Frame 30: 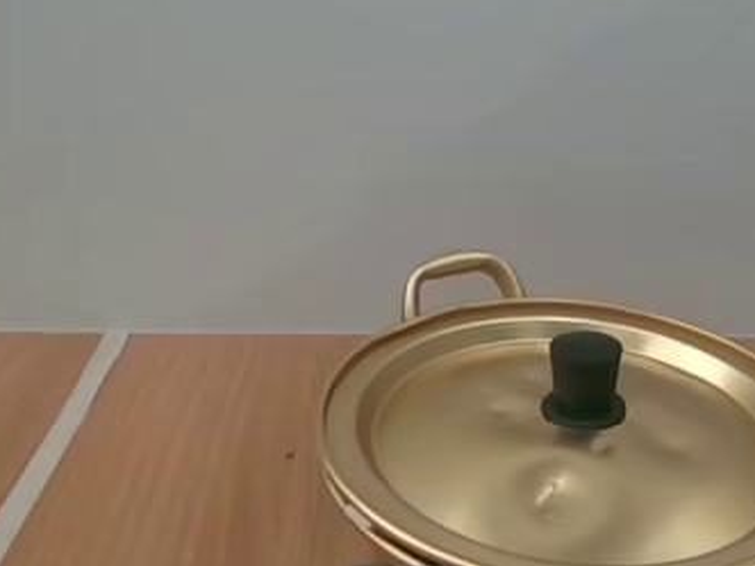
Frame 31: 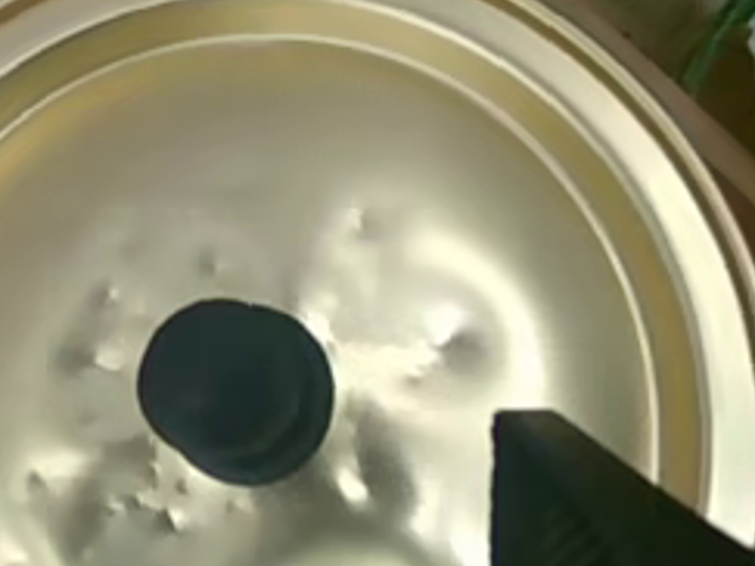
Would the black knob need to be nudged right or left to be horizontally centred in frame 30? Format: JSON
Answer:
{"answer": "left"}
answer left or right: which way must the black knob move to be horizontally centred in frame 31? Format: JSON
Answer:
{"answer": "right"}
